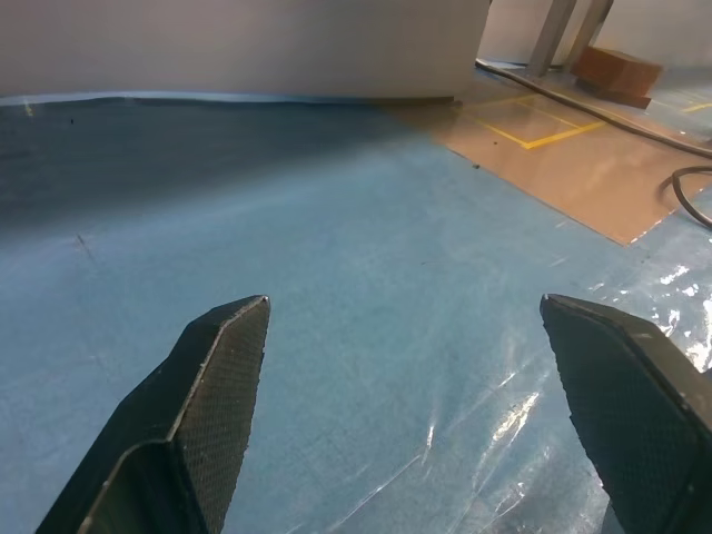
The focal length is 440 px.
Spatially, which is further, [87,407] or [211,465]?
[87,407]

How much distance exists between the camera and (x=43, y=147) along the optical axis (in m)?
0.308

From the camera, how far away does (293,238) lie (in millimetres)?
272

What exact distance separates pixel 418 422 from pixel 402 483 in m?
0.028

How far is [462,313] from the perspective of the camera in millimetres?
244

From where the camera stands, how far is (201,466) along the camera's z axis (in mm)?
66

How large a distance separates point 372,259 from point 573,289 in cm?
13.4

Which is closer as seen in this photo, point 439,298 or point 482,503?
point 482,503

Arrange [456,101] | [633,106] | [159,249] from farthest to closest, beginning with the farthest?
[633,106]
[456,101]
[159,249]

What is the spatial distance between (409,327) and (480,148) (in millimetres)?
294

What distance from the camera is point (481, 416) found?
0.196m

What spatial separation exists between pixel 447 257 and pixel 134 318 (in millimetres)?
185

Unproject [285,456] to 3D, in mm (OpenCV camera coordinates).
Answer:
(-28, 70, 165)

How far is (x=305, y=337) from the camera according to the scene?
211 mm

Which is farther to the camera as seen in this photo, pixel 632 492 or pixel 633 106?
pixel 633 106

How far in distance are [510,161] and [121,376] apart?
39.1 cm

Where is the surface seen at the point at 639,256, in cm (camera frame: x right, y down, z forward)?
(21.6, -1.2, 33.4)

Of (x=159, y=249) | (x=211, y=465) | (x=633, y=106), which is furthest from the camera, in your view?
(x=633, y=106)

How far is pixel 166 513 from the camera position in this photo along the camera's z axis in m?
0.062

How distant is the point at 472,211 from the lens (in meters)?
0.341

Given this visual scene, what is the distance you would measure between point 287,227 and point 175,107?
21.6cm

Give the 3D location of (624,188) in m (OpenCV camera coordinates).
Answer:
(0.266, -0.084, 0.433)

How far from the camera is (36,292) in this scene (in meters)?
0.202
